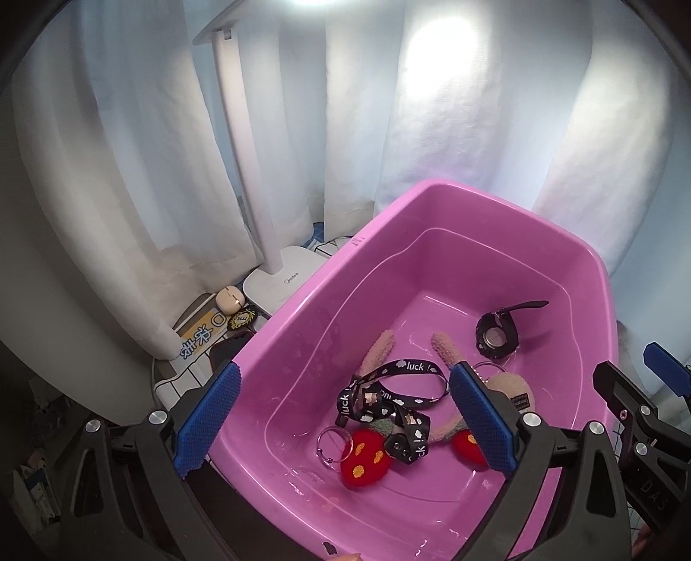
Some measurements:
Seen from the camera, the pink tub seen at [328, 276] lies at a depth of 18.9cm.
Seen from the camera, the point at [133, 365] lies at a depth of 33.6cm.
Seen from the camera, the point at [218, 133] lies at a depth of 24.6cm.
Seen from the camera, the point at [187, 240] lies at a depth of 33.6cm.
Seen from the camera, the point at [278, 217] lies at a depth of 39.6cm.
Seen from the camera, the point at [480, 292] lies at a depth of 33.8cm.
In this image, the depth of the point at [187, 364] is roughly 33.8cm.
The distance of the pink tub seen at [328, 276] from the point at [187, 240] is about 27.3cm.
